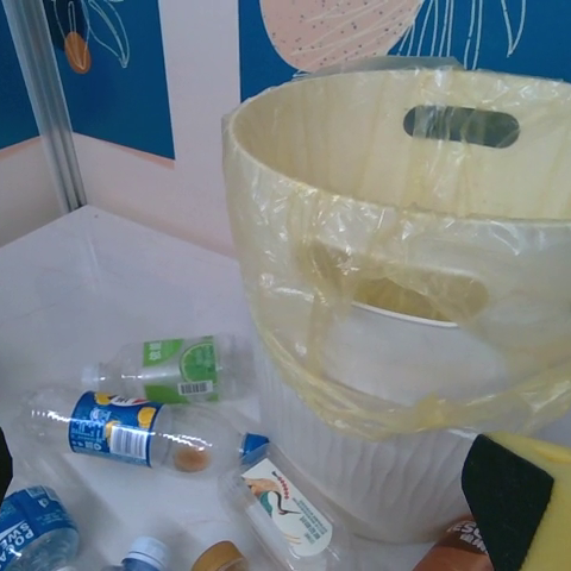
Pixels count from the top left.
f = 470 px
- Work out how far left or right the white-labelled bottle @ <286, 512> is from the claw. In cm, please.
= right by 3.7
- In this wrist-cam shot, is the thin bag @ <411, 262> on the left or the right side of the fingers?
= right
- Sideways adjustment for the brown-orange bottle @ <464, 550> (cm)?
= right by 15.4
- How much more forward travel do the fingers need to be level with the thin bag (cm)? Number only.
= 10.7
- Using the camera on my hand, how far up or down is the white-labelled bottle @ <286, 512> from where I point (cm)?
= down by 22.2
